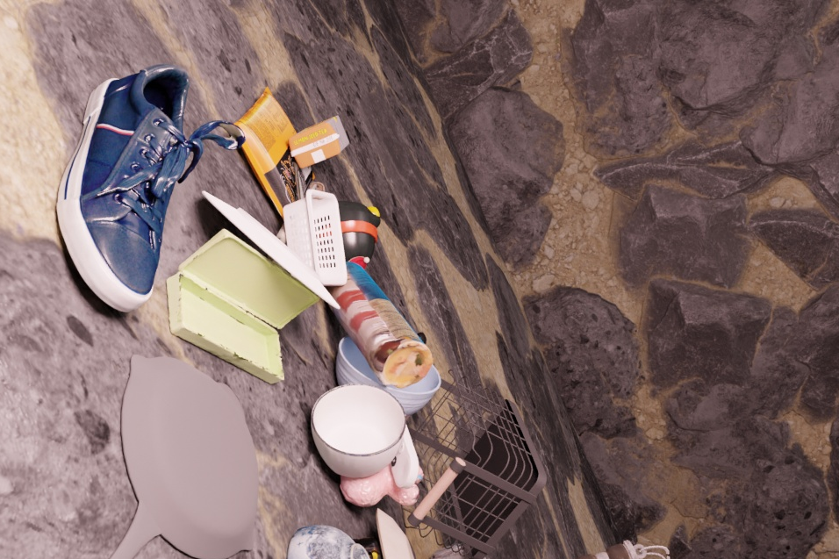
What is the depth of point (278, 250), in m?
0.94
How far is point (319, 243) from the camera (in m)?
1.08
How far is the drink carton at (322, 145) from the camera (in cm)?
123.4
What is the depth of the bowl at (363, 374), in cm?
112.0
